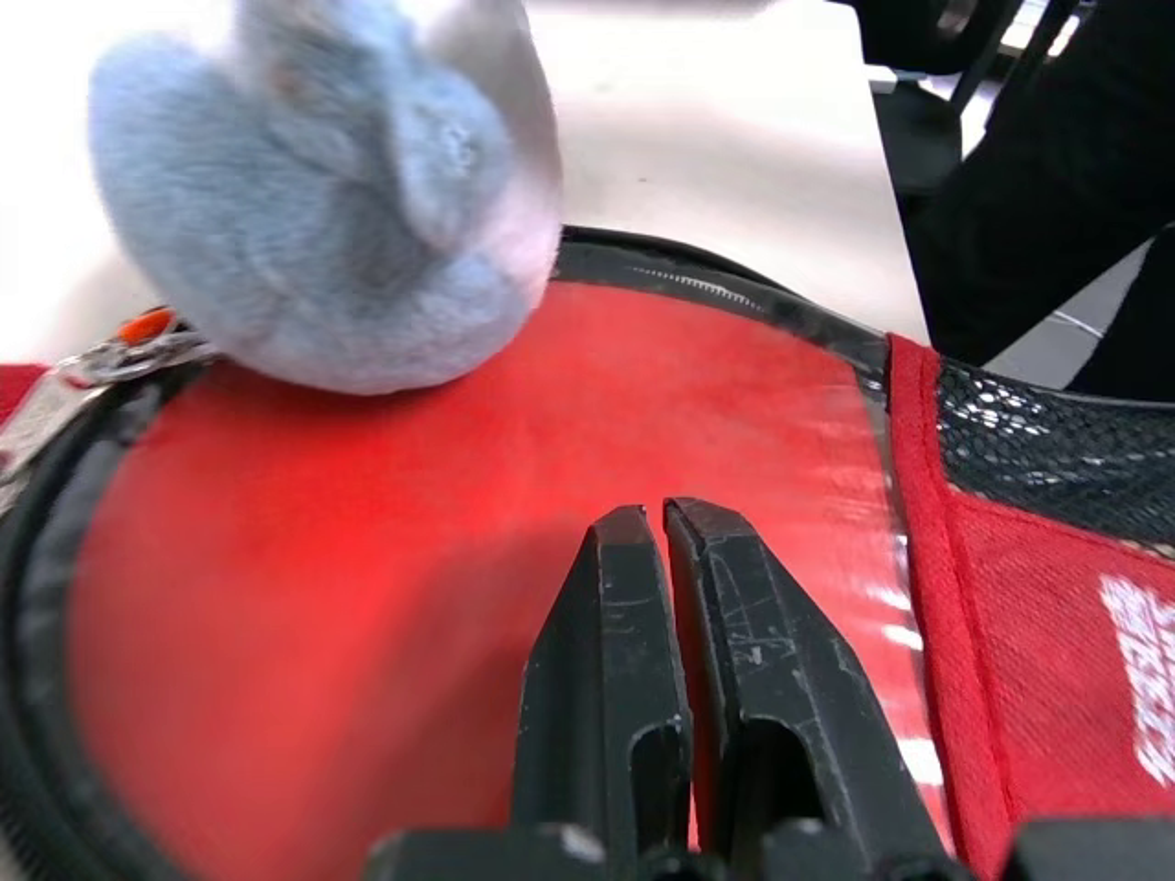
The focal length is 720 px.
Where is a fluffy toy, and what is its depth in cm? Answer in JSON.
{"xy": [327, 175], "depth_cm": 10.3}
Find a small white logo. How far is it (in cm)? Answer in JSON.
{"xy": [1144, 619], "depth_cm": 13.0}
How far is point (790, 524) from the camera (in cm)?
12.7
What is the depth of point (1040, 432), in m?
0.154
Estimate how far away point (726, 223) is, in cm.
24.0
